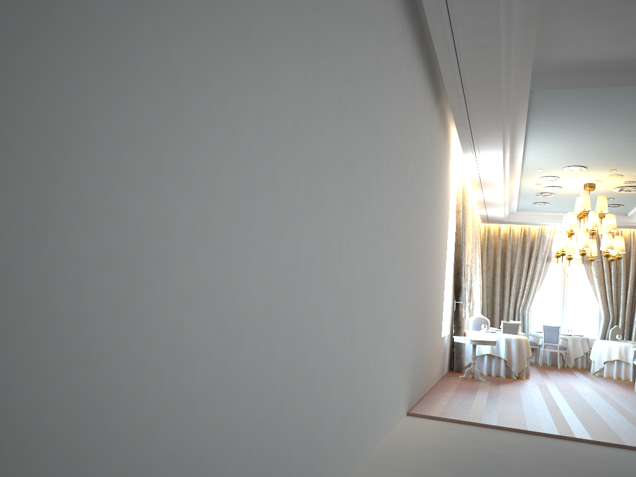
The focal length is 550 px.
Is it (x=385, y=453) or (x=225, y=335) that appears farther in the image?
(x=385, y=453)

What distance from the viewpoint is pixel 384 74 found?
4712 mm

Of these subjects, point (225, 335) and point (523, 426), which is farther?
point (523, 426)

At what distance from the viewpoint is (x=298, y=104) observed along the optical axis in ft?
9.44

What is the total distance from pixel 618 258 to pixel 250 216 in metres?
11.4

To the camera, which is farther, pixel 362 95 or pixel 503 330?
pixel 503 330

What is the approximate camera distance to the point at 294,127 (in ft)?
9.30

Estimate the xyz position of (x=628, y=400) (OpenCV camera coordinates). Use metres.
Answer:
(5.30, 2.76, 9.40)

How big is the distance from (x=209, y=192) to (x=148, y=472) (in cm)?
99

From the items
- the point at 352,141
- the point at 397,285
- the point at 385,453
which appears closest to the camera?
the point at 352,141

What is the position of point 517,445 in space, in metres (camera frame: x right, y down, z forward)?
(2.03, 2.12, 5.63)

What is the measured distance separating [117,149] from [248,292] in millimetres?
1017

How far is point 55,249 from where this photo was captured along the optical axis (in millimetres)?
1381

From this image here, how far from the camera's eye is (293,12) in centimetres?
276

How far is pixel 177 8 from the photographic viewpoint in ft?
5.98

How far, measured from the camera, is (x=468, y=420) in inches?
257

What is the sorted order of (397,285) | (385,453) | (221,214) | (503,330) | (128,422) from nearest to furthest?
(128,422) → (221,214) → (385,453) → (397,285) → (503,330)

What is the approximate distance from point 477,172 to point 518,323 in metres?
4.18

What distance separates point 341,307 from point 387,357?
1.80 meters

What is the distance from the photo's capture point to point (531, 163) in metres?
11.0

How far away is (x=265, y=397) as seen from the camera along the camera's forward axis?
104 inches

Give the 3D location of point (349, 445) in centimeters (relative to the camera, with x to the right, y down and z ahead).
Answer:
(24, 157, 420)

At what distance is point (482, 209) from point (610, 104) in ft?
24.6
